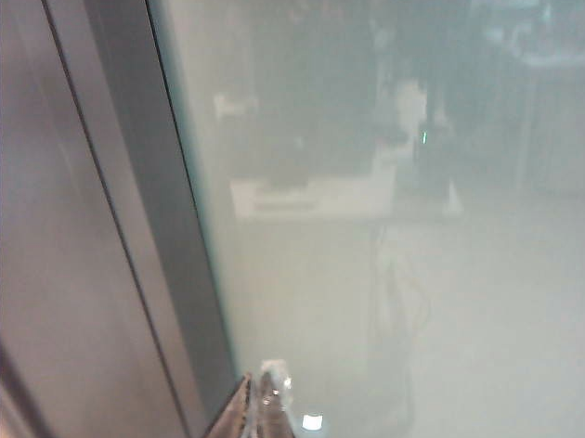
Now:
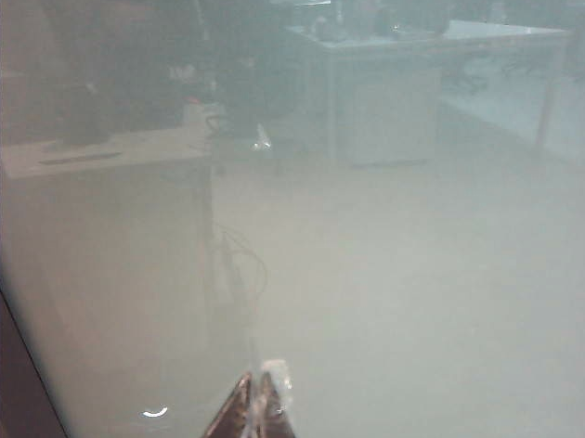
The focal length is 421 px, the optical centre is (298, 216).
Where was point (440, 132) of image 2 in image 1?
out of view
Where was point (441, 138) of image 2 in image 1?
out of view
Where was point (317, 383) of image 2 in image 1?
out of view
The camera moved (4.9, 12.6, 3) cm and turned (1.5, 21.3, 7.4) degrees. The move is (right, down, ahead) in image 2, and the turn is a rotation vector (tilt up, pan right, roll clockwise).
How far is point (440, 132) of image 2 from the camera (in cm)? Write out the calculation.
Match in image 1: out of view, so can't triangulate
Estimated depth: about 23.9 cm
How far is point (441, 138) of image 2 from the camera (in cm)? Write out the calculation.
Match in image 1: out of view, so can't triangulate
Estimated depth: about 24.1 cm
